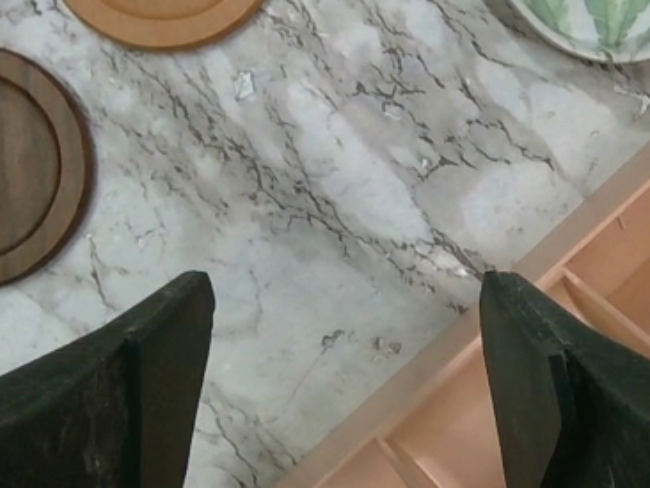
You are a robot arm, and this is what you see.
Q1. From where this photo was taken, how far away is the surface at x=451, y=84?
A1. Roughly 25.8 centimeters from the viewpoint.

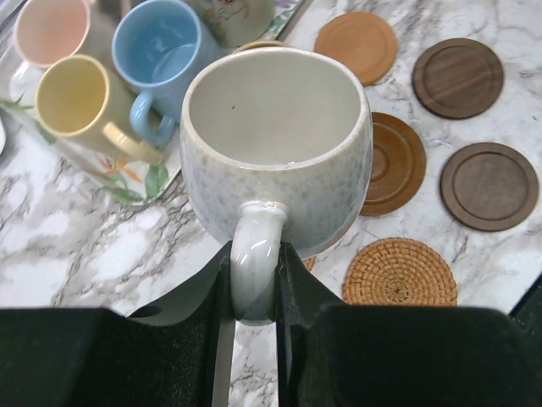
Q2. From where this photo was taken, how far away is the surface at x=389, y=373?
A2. Roughly 3.0 centimeters from the viewpoint.

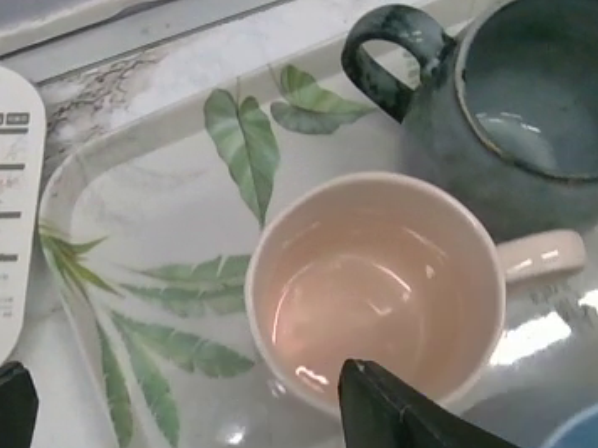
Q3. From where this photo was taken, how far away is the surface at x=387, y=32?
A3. Roughly 27.4 centimeters from the viewpoint.

